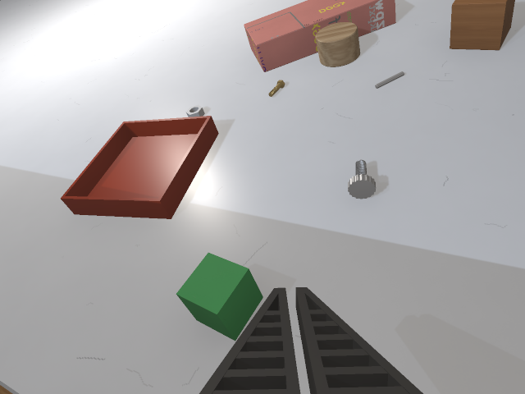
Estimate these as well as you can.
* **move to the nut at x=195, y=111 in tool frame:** 8.5 cm left, then 8.0 cm up, then 29.0 cm forward.
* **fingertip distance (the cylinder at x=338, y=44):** 31.9 cm.
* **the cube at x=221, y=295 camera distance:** 22.3 cm.
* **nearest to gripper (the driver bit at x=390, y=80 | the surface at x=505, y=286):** The surface at x=505, y=286.
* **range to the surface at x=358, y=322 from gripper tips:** 7.4 cm.
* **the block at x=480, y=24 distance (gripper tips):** 33.4 cm.
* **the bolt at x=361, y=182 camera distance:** 27.6 cm.
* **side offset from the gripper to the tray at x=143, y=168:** 12.7 cm left.
